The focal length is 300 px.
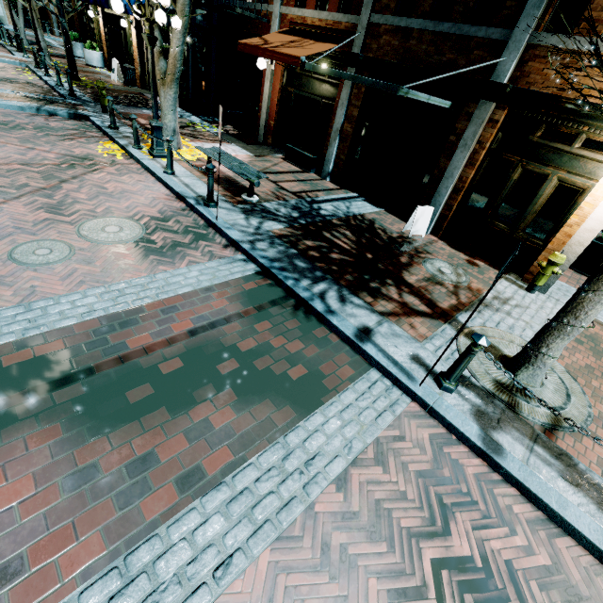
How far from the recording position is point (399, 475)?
2.97 m

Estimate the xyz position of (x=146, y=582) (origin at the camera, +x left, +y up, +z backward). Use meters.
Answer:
(1.05, -1.90, -2.03)

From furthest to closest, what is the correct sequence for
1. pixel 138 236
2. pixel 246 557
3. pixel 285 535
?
pixel 138 236
pixel 285 535
pixel 246 557

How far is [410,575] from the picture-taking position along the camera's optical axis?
2.37 metres

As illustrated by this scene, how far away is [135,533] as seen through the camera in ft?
7.27

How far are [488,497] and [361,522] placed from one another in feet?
4.61

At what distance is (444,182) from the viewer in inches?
297

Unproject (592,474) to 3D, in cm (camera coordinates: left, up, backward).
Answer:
(-319, -190, -331)

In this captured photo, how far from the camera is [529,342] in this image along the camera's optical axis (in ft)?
13.6

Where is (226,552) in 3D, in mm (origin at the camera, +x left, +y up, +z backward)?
(557, -1867, -2242)

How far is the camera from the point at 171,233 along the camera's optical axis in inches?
223

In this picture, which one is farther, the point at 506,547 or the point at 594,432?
the point at 594,432

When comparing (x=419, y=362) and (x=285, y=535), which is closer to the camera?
(x=285, y=535)

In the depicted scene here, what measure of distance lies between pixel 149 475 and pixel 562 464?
4.23 metres

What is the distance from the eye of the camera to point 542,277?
6.38 metres

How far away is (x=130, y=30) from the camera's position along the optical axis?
15781 mm

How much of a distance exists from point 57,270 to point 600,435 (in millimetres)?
7511

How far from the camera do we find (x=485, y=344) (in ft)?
10.9

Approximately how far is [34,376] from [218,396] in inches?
70.0

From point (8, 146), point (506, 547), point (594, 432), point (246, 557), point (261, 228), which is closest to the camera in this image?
point (246, 557)

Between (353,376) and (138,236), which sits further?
(138,236)

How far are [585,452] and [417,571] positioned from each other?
272 cm

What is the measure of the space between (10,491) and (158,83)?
31.8 feet
